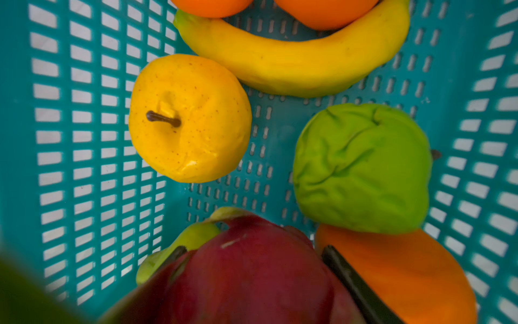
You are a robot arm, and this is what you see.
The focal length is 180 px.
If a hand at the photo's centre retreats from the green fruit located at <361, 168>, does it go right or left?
Left.
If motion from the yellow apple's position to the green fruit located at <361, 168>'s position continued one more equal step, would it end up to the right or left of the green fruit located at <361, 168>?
Right.
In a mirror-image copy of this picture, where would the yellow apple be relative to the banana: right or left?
Right.
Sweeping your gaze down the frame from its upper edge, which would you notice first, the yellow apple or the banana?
The banana.
